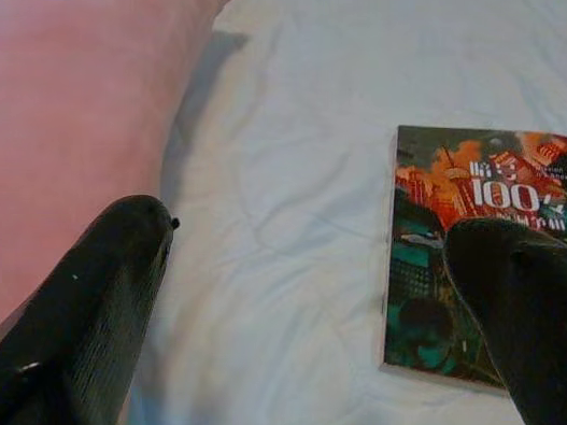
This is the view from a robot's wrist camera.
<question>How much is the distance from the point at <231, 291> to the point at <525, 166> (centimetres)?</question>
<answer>Best guess: 23.7 centimetres.</answer>
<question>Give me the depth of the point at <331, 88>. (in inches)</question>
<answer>It's about 16.7 inches away.</answer>
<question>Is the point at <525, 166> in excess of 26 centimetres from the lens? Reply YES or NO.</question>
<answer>YES</answer>
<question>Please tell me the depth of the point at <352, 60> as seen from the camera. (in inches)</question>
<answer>18.1 inches from the camera.</answer>
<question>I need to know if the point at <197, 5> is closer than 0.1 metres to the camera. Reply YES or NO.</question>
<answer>NO</answer>
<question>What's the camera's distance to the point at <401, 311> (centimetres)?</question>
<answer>About 26.5 centimetres from the camera.</answer>
